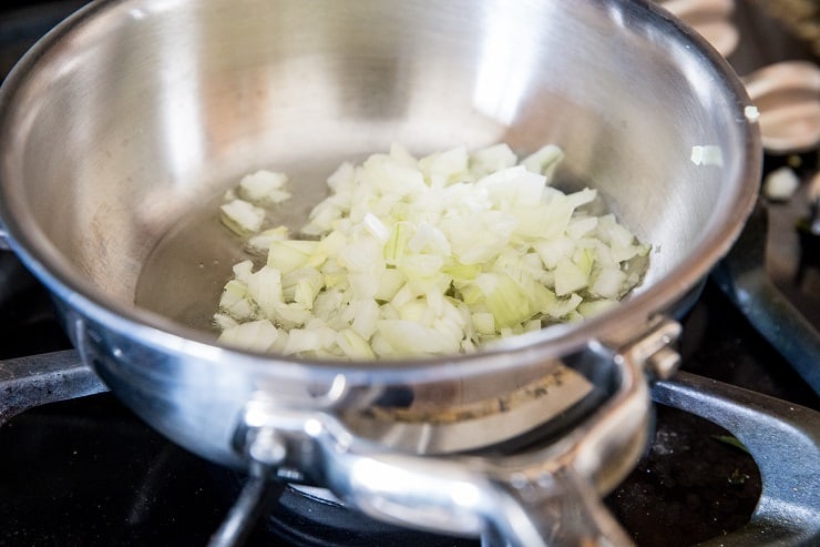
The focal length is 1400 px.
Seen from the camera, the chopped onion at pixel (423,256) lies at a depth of 16.2 inches.
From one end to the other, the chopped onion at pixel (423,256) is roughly 5.0 inches.
